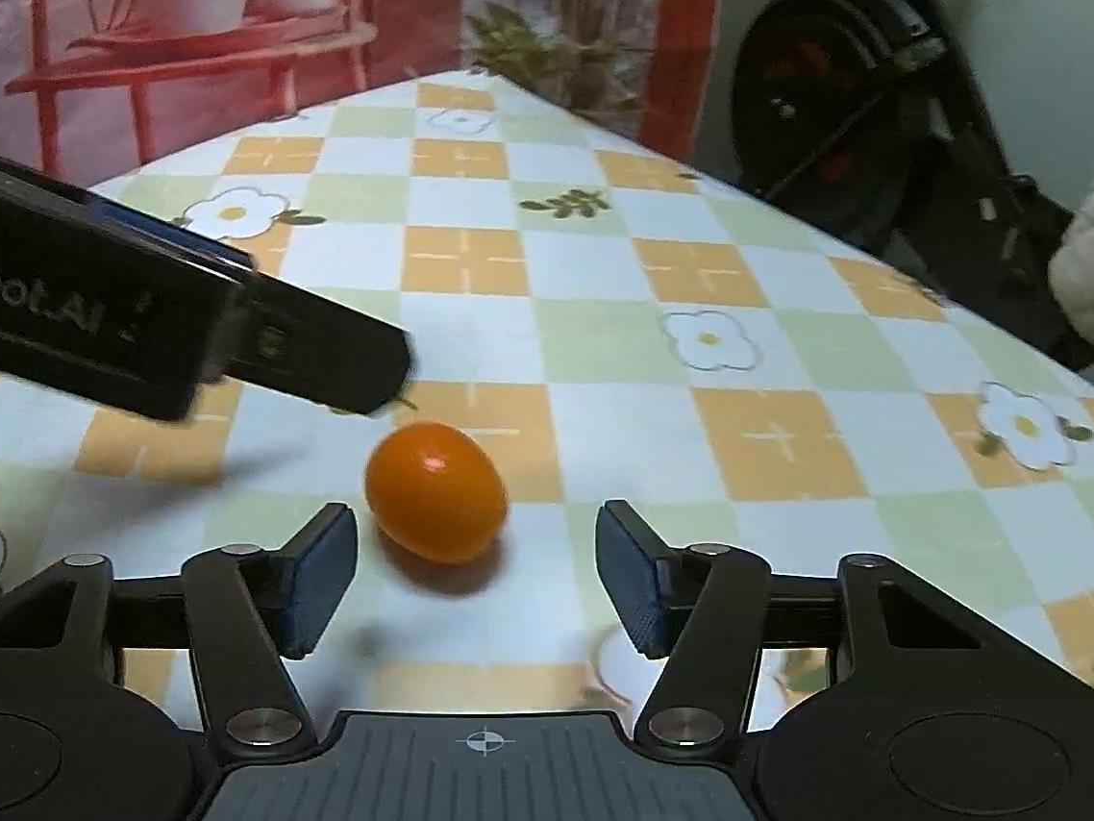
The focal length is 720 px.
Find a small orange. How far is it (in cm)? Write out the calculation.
Location: (437, 498)
Edge pixels: (370, 456), (501, 527)
Span in the image = sqrt((501 - 370)**2 + (527 - 456)**2) = 149 px
True span ~ 4.0 cm
Distance = focal length * true span / span in the image = 720 * 4.0 / 149 = 19.3 cm
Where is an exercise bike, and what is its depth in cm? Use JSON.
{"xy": [864, 129], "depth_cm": 96.5}
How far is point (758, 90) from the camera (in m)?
1.175
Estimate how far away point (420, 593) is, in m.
0.189
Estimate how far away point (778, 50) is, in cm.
110.7
